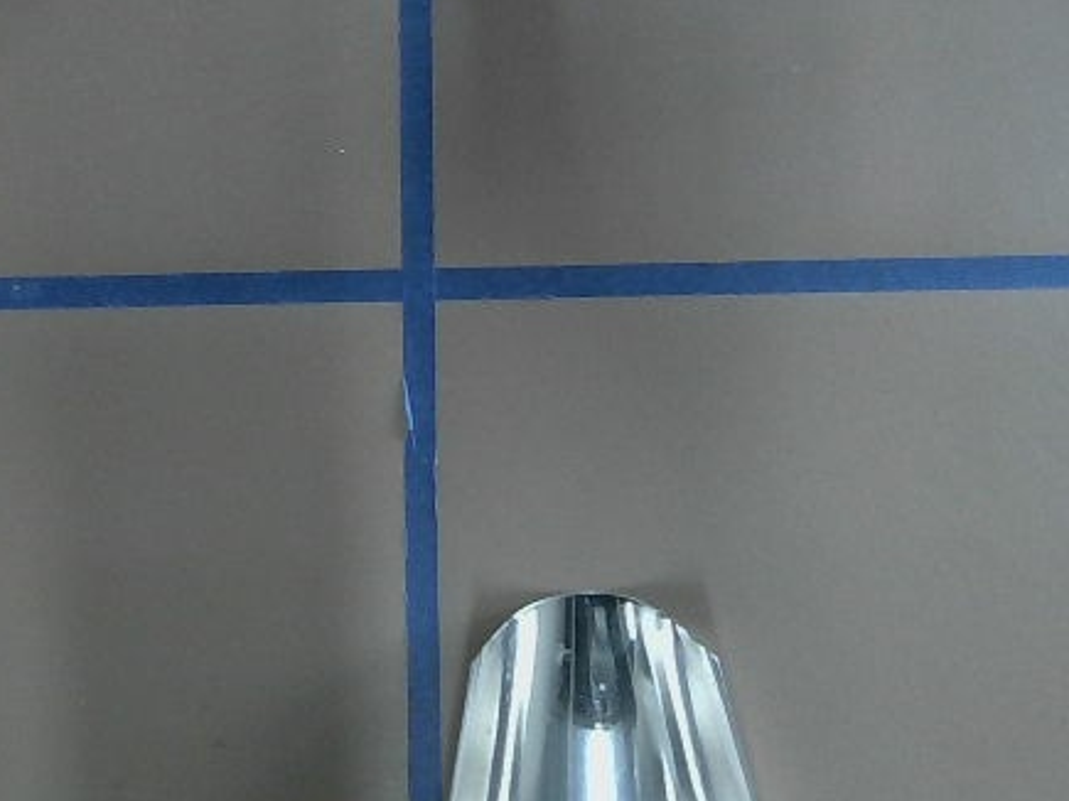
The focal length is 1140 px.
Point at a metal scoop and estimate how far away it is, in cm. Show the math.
Position in the image: (598, 797)
Opposite edges: (458, 756), (743, 756)
Size in the image = 743 - 458 = 285 px
Actual size ≈ 8.2 cm
Depth = focal length * actual size / size in the image = 1140 * 8.2 / 285 = 32.8 cm
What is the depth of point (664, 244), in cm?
34.6
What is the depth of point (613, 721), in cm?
32.7
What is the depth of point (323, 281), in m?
0.35
